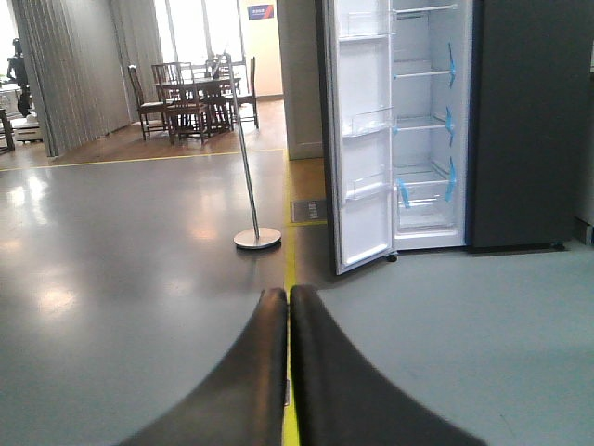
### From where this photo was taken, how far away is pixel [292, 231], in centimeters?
275.5 centimeters

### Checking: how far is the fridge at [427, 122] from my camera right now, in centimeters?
257.4 centimeters

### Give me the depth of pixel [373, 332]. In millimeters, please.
1691 millimeters

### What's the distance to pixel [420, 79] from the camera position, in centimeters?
251.6 centimeters

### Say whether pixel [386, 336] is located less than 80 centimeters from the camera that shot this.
No

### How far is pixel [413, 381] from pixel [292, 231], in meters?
1.426 meters

